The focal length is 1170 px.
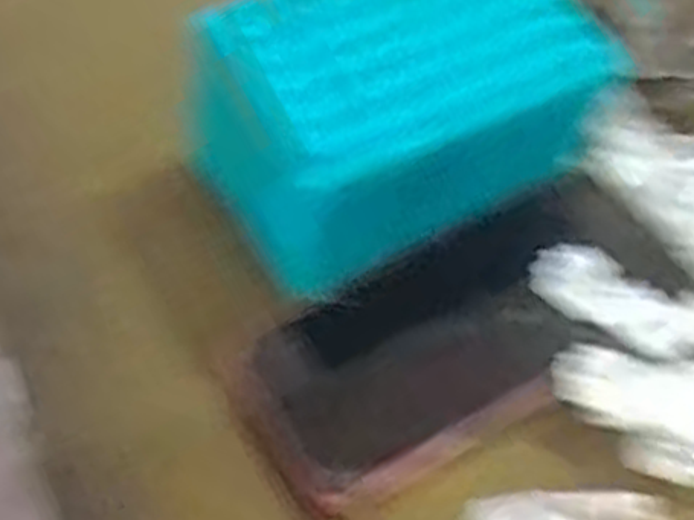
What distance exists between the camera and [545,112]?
0.42 m

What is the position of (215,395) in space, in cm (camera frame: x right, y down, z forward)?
(-4.7, 4.8, 42.5)

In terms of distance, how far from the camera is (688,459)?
0.39 meters

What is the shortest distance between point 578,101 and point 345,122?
8.9 centimetres

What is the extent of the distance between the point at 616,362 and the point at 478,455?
58 millimetres

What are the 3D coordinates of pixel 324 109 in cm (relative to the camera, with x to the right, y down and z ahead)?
(-0.8, -5.2, 40.5)

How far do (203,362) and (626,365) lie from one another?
0.15m

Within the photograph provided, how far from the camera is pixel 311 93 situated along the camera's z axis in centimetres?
40.9

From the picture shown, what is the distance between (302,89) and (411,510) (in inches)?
5.84

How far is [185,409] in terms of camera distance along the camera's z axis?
1.396ft

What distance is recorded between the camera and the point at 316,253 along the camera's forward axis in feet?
1.37

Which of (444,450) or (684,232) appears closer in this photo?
(444,450)

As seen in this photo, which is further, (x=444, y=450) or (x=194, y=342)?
(x=194, y=342)

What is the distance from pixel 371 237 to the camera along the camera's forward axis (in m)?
0.42

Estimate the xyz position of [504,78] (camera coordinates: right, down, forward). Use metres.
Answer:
(0.057, -0.065, 0.416)

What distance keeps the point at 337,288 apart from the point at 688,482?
14.1 centimetres

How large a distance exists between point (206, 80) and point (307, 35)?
0.04m

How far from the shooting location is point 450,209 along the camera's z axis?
439 millimetres

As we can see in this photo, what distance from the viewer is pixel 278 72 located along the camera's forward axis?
1.360ft

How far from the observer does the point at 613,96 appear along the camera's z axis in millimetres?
470
